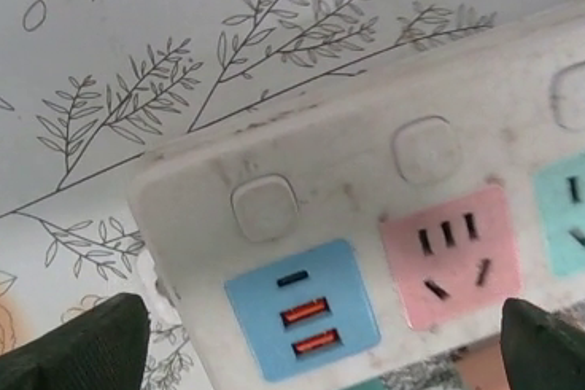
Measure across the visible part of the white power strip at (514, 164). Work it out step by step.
Actual span ≈ 7.8 cm
Edge pixels: (470, 41), (564, 304)
Span in pixels = sqrt((564 - 470)^2 + (304 - 41)^2) = 279 px
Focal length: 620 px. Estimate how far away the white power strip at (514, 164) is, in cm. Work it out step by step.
Depth = focal length * actual span / span in pixels = 620 * 7.8 / 279 = 17.3 cm
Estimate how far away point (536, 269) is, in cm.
17.1
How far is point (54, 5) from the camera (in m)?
0.158
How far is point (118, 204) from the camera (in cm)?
17.8
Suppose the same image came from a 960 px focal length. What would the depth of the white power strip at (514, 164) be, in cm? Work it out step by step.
Depth = focal length * actual span / span in pixels = 960 * 7.8 / 279 = 26.8 cm
